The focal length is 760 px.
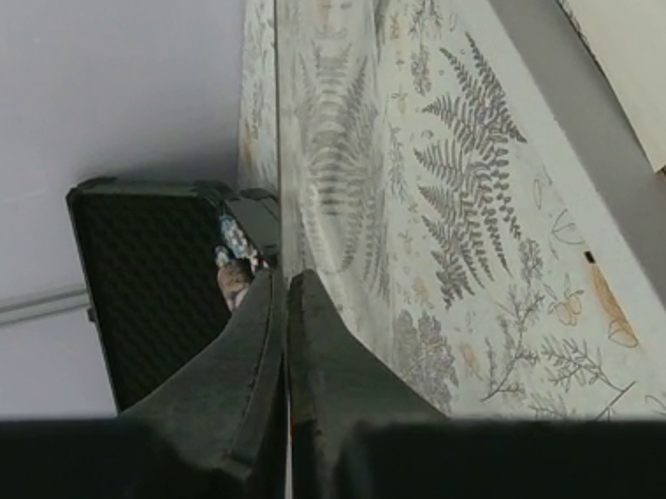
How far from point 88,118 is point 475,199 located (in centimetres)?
55.0

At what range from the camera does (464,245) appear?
389mm

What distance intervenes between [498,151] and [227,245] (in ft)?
1.639

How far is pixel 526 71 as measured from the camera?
0.830 ft

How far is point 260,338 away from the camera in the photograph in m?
0.105

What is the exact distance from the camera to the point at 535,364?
1.137 feet

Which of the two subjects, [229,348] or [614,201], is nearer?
[229,348]

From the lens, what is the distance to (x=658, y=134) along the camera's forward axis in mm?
234

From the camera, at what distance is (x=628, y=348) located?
280 millimetres

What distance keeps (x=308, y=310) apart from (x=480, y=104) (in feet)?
0.798

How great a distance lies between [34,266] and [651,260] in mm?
907

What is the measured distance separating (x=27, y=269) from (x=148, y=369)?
227 mm

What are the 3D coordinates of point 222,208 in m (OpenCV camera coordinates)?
(-0.115, -0.043, 0.782)

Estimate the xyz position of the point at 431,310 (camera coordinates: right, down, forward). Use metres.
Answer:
(0.057, 0.035, 0.450)

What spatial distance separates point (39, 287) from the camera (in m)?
1.039

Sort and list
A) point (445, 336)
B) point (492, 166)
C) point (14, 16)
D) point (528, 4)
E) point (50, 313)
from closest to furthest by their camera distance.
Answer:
point (528, 4) < point (492, 166) < point (445, 336) < point (14, 16) < point (50, 313)

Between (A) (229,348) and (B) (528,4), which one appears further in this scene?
(B) (528,4)

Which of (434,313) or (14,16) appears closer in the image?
(434,313)

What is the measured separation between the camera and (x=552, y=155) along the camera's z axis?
25.1 centimetres

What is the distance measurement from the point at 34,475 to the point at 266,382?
0.059 m

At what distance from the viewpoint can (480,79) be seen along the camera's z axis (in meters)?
0.334

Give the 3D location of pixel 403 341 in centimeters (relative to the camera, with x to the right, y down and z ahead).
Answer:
(4.5, 6.0, 50.7)

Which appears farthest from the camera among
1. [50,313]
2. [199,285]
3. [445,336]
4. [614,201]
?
[50,313]
